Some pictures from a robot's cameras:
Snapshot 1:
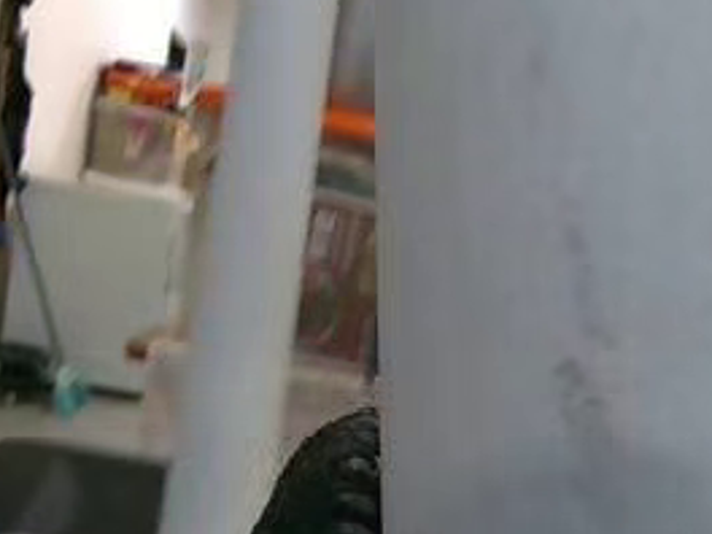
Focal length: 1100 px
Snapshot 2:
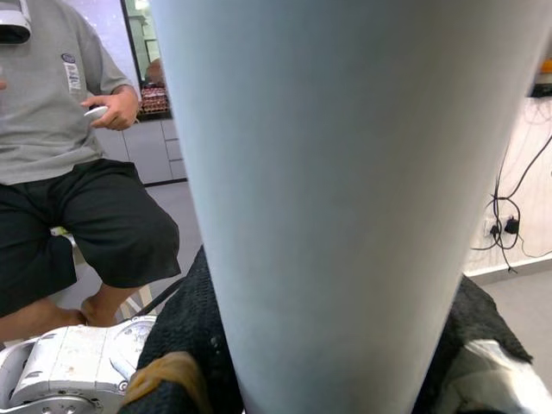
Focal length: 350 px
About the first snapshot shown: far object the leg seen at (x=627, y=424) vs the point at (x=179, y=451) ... point at (x=179, y=451)
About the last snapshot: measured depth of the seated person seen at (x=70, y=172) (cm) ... 88.5
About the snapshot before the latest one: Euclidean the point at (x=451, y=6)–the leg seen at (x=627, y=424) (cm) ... 2.5
